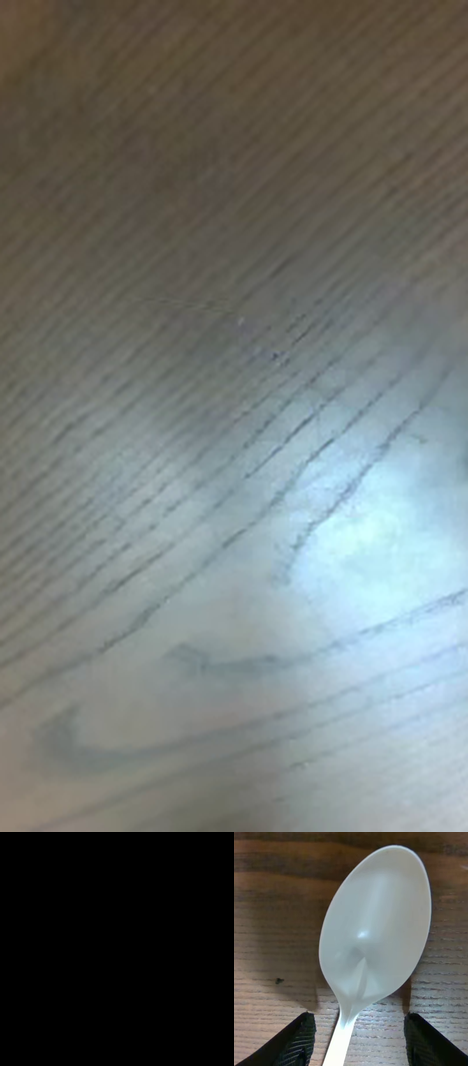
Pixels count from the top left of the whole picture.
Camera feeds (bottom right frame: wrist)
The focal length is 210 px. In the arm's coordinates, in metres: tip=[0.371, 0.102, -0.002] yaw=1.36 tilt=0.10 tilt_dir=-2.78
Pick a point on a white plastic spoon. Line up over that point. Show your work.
White plastic spoon: at (375, 929)
Spot straight below the gripper: (355, 1017)
Error right in the picture ≈ 0.007 m
Error up in the picture ≈ 0.043 m
Picture right, in the arm's axes = (cos(yaw), sin(yaw)) = (cos(1.36), sin(1.36)) = (0.209, 0.978)
Picture up, in the arm's axes = (-sin(yaw), cos(yaw)) = (-0.978, 0.209)
Move = error right × picture right + error up × picture up = 0.007 × (0.209, 0.978) + 0.043 × (-0.978, 0.209) = (-0.041, 0.016) m
Target = tip + move = (0.371, 0.102) + (-0.041, 0.016) = (0.330, 0.118) m
Distance to move = √((-0.041)² + 0.016²) = 0.044 m
Lined up before the move (within 0.02 m)? 0.044 ≥ 0.02, so no
